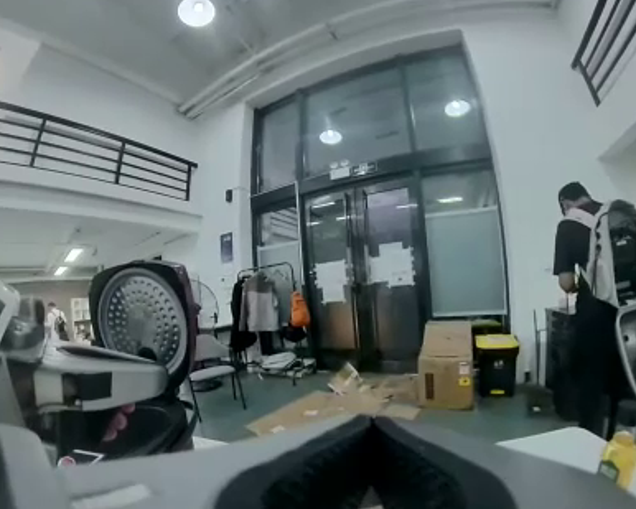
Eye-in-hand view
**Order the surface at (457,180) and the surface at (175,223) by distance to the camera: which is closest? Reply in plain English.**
The closer one is the surface at (457,180).

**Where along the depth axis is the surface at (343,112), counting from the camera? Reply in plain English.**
It's about 353 cm away.

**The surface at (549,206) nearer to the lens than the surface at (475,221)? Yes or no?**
yes

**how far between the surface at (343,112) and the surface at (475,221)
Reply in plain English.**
It's about 244 cm.

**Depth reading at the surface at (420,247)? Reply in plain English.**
273 cm.

